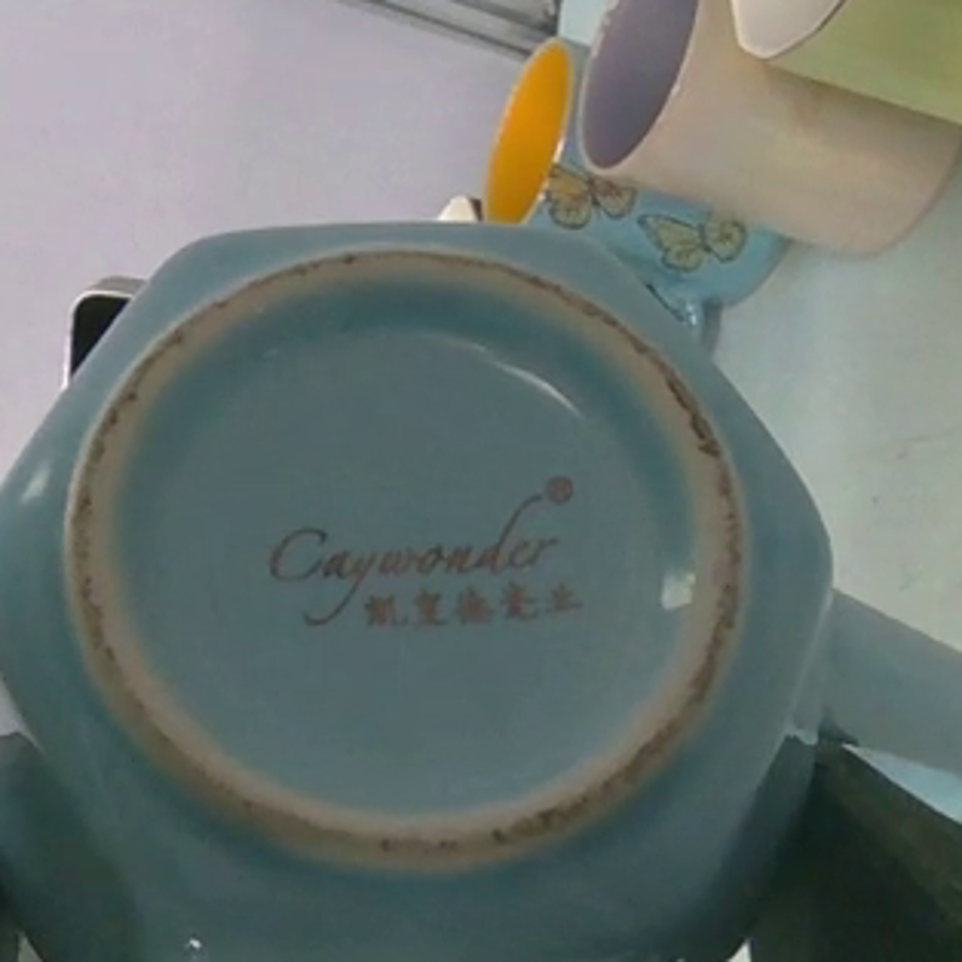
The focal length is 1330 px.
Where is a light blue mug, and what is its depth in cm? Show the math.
Location: (703, 255)
Endpoints: (507, 105), (714, 305)
Apparent span = √((714 − 507)² + (305 − 105)²) = 288 px
True span ≈ 12.5 cm
Depth = focal length × true span ÷ apparent span = 1330 × 12.5 ÷ 288 = 57.7 cm
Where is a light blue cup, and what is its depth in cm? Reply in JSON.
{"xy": [424, 654], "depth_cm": 8.8}
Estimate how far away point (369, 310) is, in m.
0.096
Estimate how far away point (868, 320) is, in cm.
50.1
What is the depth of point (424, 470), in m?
0.093
